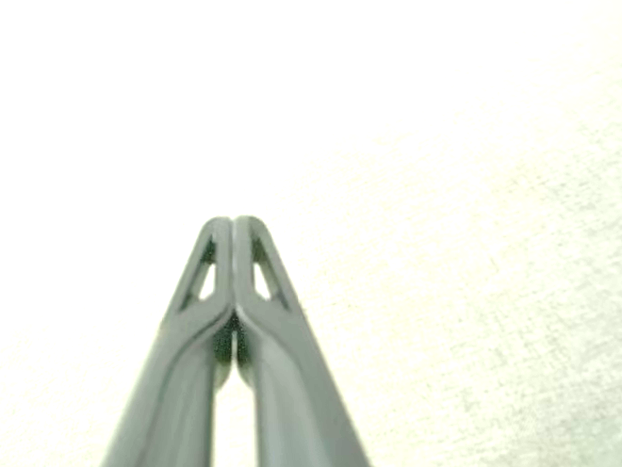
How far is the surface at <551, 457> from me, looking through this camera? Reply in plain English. That's 17.8 cm.
